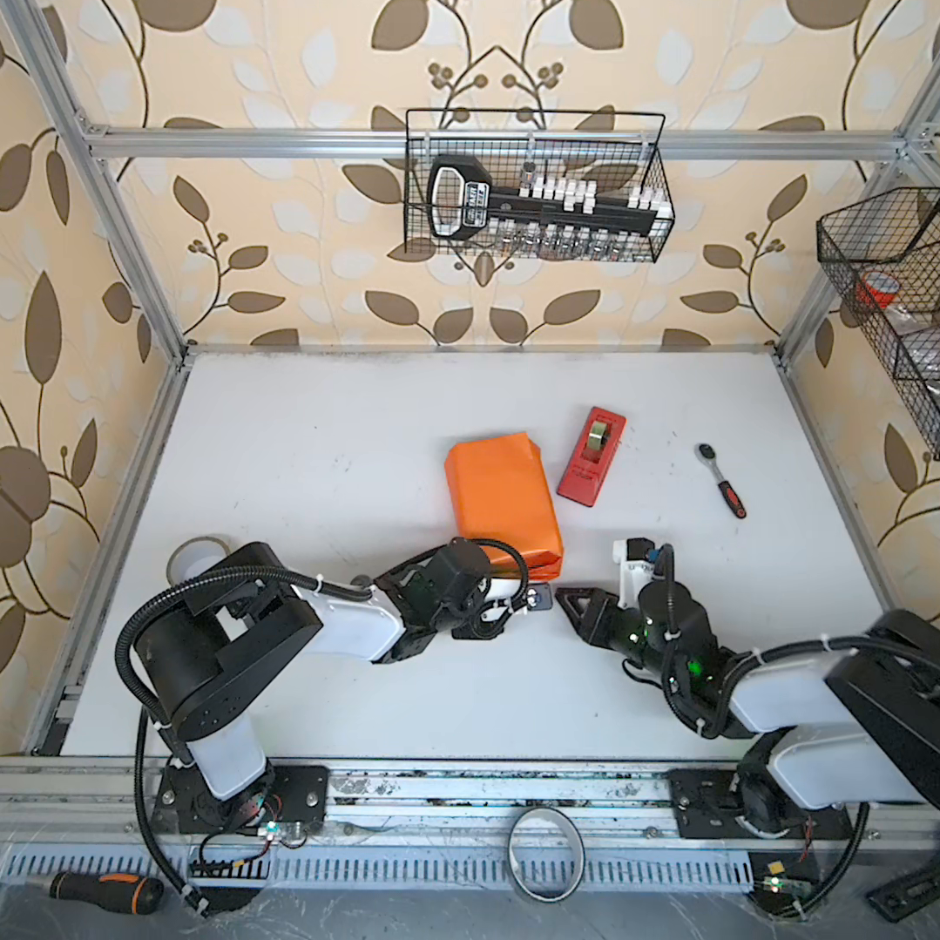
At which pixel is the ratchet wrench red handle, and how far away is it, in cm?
(706, 451), 106.1 cm
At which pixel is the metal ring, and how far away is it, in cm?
(545, 847), 72.9 cm
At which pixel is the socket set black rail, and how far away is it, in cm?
(547, 215), 86.0 cm
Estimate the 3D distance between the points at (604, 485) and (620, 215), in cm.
42.8
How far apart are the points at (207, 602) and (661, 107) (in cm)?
85.8
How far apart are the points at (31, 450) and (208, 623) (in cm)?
52.4
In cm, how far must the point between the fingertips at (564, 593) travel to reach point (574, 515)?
15.9
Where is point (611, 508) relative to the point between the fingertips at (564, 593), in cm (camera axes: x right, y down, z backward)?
9.6, -10.1, -12.0
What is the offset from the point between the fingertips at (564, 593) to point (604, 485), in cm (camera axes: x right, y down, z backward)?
9.2, -13.4, -14.9
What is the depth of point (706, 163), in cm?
97.5
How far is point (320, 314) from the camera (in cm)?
120.2
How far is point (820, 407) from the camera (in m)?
1.186
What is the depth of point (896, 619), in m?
0.505
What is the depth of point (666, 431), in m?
1.102
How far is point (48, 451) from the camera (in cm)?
88.2
